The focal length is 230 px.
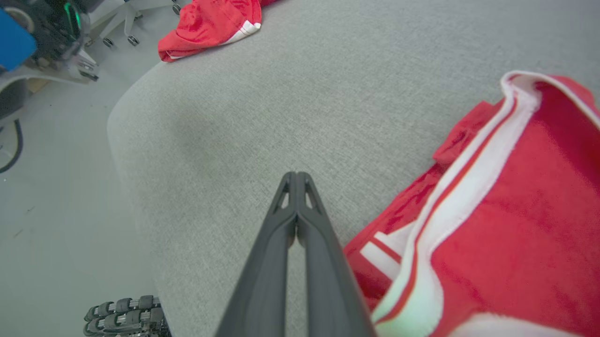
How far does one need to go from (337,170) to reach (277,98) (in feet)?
0.35

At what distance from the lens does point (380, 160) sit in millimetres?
159

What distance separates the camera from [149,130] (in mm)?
287

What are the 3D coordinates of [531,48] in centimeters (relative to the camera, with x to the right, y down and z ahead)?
(19.3, -9.6, 17.8)

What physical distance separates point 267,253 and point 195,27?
395 mm

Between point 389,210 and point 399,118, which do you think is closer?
point 389,210

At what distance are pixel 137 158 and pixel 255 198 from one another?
188 mm

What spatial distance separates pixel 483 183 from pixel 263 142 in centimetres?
15.7

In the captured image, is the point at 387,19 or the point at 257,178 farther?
the point at 387,19

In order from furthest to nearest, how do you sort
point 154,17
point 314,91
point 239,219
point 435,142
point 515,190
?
1. point 154,17
2. point 314,91
3. point 239,219
4. point 435,142
5. point 515,190

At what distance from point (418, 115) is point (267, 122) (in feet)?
0.41

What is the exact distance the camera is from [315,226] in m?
0.07

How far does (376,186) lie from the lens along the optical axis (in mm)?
151

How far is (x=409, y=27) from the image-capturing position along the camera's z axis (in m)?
0.23

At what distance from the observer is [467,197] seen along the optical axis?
0.11m

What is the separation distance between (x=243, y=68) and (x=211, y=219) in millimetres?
190

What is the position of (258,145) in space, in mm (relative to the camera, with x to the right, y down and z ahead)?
(-35, -18, 204)

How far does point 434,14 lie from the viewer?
0.24 metres

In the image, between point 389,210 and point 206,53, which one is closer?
point 389,210

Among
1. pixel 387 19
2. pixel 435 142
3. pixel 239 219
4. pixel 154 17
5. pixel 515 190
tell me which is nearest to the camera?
pixel 515 190

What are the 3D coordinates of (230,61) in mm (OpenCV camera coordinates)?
(-90, -138, 301)

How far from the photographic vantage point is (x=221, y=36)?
32.2cm

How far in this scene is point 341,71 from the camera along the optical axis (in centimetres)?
22.1
